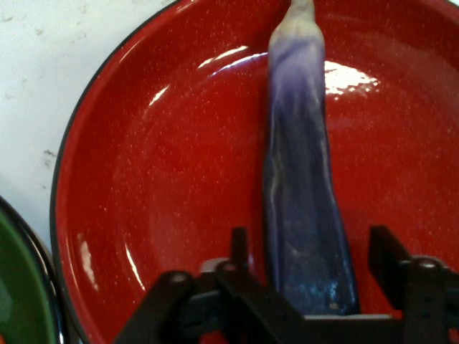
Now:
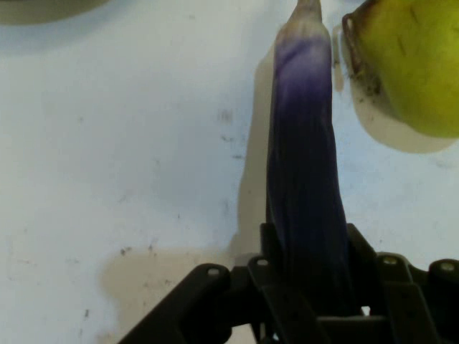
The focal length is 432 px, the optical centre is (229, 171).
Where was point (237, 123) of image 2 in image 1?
out of view
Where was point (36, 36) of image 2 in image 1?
out of view
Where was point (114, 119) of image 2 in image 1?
out of view
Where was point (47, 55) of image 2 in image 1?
out of view
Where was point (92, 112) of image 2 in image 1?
out of view
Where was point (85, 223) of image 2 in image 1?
out of view
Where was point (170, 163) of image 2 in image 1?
out of view
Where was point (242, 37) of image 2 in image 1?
out of view
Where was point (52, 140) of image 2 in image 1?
out of view
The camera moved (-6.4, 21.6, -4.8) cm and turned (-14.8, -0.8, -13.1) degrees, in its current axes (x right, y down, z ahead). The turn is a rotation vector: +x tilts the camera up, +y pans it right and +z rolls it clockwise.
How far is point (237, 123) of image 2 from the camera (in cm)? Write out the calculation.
Match in image 1: out of view, so can't triangulate
Depth by eye ≈ 26.0 cm
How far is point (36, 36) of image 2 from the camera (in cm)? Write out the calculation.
Match in image 1: out of view, so can't triangulate
Depth by eye ≈ 26.8 cm
